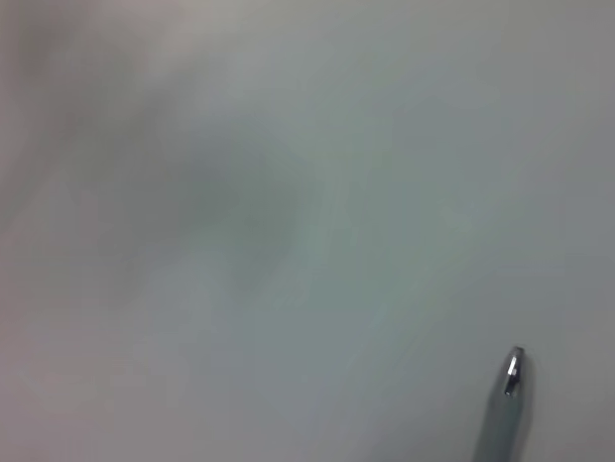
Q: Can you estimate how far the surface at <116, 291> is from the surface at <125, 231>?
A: 1.0 inches.
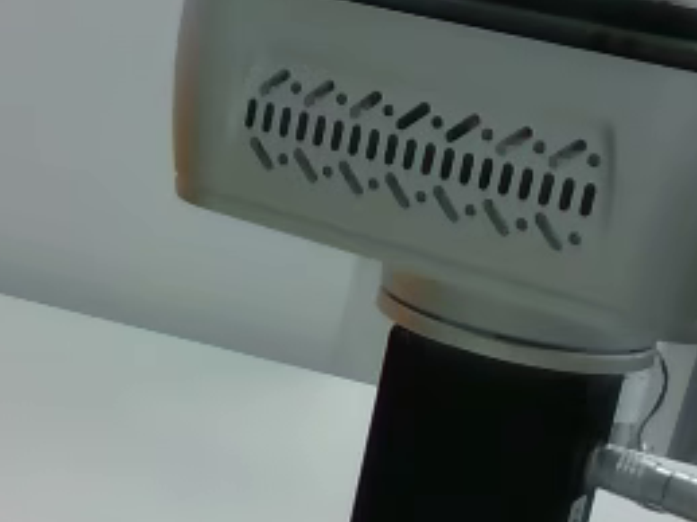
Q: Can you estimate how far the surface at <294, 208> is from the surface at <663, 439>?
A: 77.9 inches.
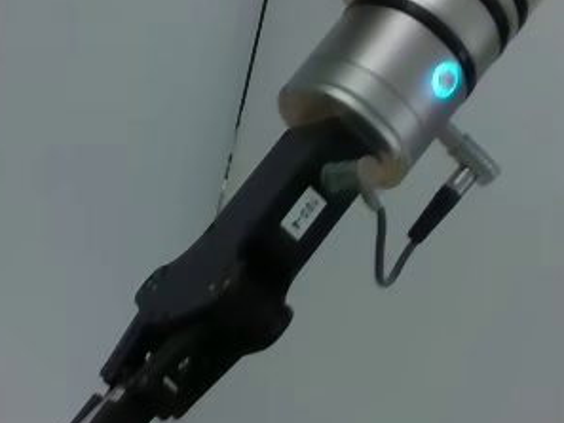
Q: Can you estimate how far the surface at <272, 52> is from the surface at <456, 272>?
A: 9.3 inches.
